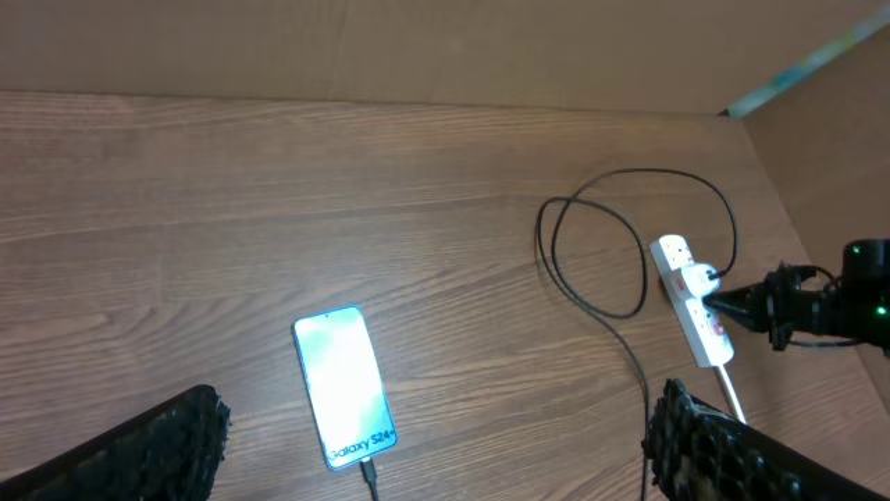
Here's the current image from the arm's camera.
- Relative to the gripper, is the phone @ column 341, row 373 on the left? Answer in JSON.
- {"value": true}
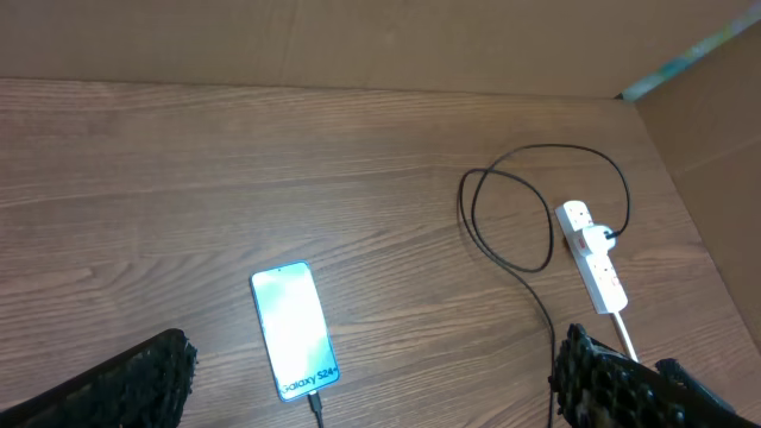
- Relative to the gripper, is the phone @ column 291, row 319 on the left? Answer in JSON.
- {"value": true}
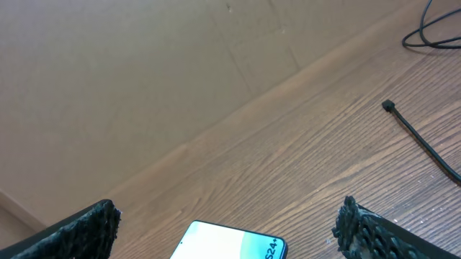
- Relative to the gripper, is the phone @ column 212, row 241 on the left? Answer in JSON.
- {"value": true}
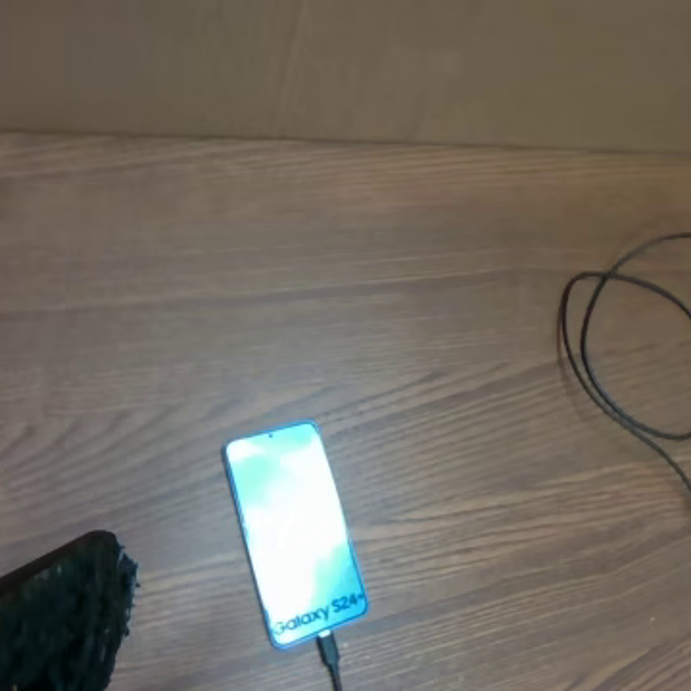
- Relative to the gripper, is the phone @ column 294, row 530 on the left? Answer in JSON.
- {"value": true}
